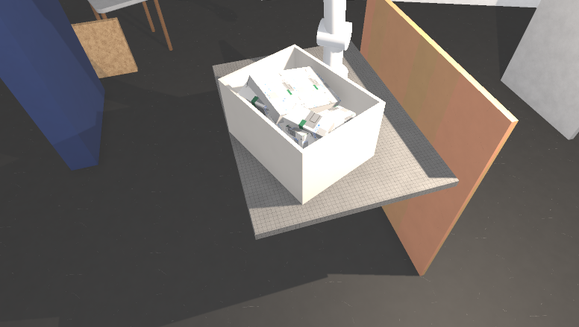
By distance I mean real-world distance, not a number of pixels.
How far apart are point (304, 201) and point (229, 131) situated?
398mm

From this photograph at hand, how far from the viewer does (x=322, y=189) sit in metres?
1.06

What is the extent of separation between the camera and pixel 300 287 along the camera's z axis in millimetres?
1603

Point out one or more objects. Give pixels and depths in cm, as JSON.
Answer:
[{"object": "book", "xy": [292, 89], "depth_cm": 103.9}]

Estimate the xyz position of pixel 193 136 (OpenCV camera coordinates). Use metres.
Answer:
(-0.605, -0.171, 2.256)

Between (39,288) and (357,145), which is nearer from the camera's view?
(357,145)

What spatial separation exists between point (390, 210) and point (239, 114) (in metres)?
1.02

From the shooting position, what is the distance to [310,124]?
94.2 cm

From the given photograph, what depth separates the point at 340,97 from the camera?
44.24 inches

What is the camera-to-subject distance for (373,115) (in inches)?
38.80

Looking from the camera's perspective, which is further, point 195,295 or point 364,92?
point 195,295

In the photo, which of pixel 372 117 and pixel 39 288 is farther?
pixel 39 288

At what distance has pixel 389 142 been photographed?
46.83 inches

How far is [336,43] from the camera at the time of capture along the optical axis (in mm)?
1265

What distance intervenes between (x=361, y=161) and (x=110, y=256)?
1.33 metres

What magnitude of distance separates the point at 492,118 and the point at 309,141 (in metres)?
0.50

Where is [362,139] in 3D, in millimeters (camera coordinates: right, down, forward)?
(211, -70, 1032)

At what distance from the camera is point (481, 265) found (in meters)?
1.65
